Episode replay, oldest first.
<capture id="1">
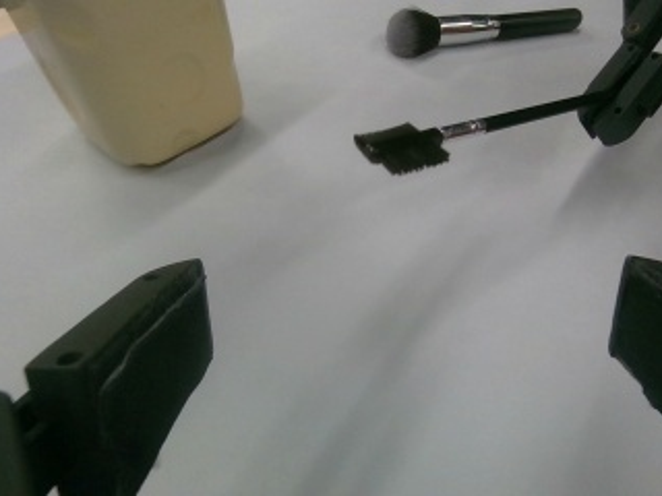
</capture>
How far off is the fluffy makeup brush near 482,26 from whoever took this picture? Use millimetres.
328 mm
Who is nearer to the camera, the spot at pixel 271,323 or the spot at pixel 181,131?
the spot at pixel 271,323
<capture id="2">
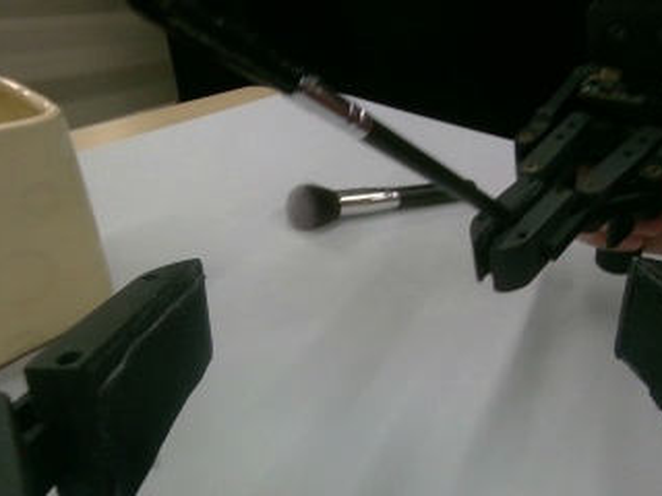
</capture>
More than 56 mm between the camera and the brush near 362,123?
yep
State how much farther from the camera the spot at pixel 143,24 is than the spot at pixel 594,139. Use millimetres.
1377 mm
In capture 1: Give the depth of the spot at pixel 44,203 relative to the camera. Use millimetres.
242 mm
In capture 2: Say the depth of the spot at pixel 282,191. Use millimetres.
375 mm
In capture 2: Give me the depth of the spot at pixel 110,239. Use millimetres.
307 mm
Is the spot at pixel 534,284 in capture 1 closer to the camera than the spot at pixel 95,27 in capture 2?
yep
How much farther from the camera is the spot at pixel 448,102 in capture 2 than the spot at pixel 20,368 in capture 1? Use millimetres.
788 mm
